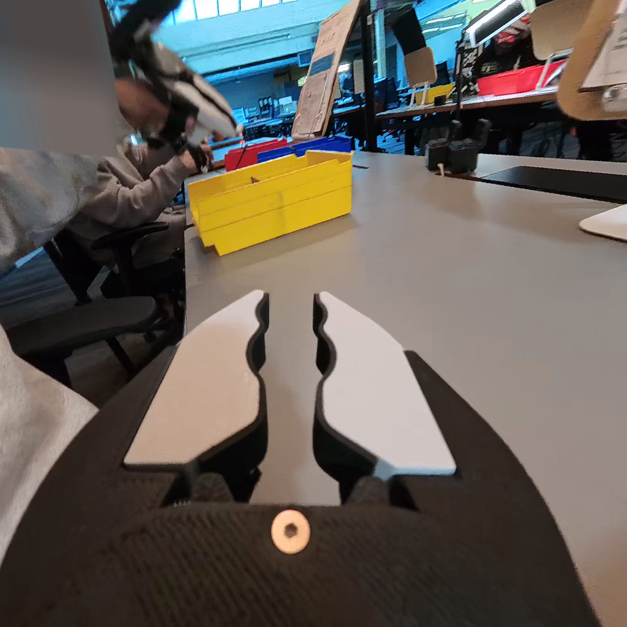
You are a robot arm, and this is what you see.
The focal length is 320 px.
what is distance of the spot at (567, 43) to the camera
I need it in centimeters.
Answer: Looks like 159.2 centimeters.
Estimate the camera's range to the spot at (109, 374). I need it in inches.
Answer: I'd estimate 58.9 inches.
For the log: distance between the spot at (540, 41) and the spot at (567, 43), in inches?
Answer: Estimated: 5.2 inches.
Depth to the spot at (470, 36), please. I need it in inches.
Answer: Maybe 72.6 inches.
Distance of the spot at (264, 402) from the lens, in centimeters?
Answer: 7.7 centimeters or so.
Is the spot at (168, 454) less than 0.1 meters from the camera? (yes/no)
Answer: Yes
